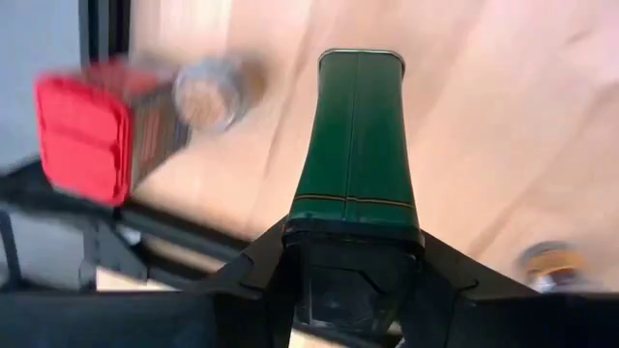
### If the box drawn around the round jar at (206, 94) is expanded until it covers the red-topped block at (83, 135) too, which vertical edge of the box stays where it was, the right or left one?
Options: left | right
right

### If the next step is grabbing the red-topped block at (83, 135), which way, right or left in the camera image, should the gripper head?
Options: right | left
left

